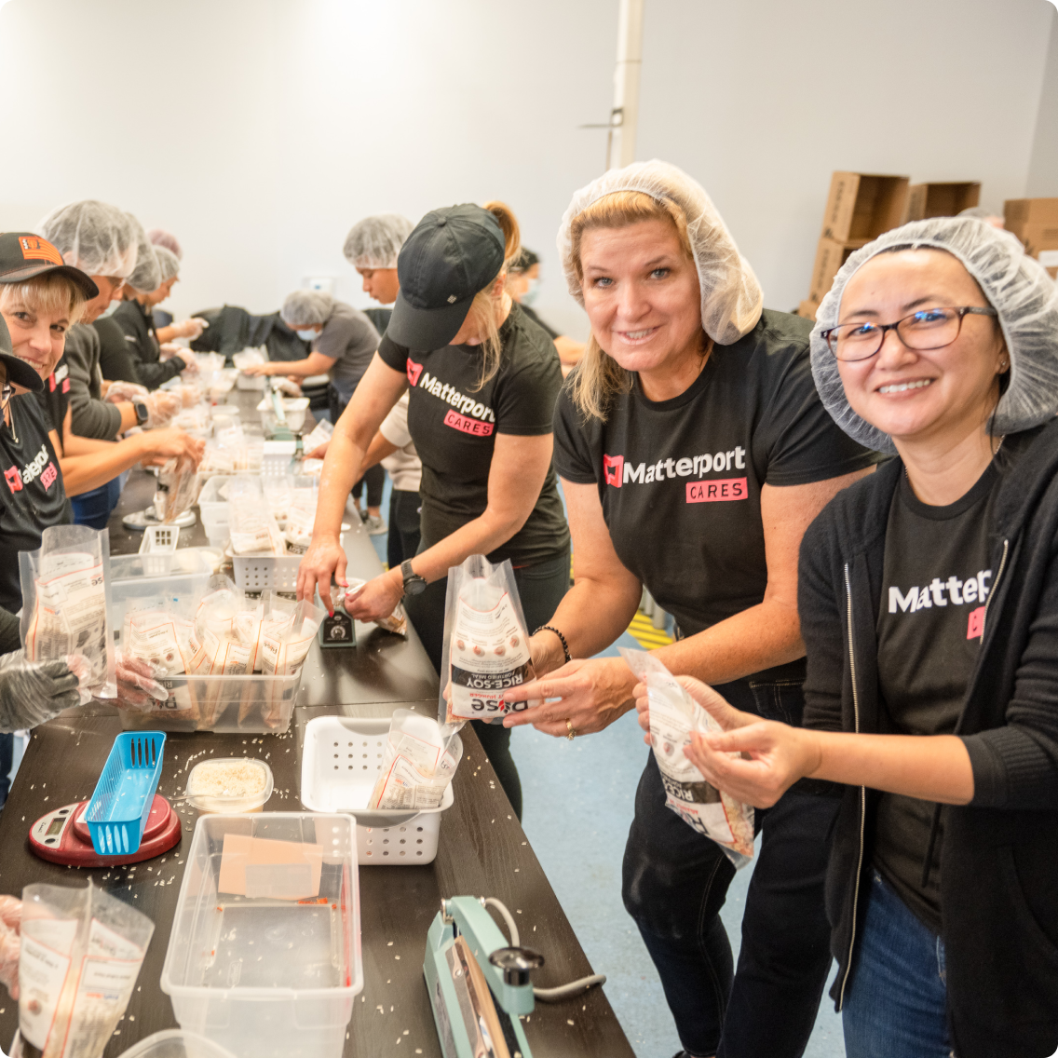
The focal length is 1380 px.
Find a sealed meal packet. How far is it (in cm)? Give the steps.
Pixel: (677, 765)
Endpoints: (637, 651), (739, 866)
Size in the image = sqrt((739 - 637)^2 + (866 - 651)^2) = 238 px
Physical size ≈ 24.7 cm
Depth = focal length * physical size / size in the image = 1380 * 24.7 / 238 = 143.2 cm
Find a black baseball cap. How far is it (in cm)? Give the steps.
Pixel: (443, 274)
Endpoints: (406, 347), (480, 207)
Size in the image = sqrt((480 - 406)^2 + (347 - 207)^2) = 158 px
Physical size ≈ 22.9 cm
Depth = focal length * physical size / size in the image = 1380 * 22.9 / 158 = 200.0 cm
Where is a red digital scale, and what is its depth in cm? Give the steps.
Pixel: (78, 842)
Endpoints: (30, 841), (181, 832)
Size in the image = sqrt((181 - 30)^2 + (841 - 832)^2) = 151 px
Physical size ≈ 16.9 cm
Depth = focal length * physical size / size in the image = 1380 * 16.9 / 151 = 154.5 cm
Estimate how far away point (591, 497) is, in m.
1.834
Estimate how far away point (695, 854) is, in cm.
175.4
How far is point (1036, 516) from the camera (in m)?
1.307
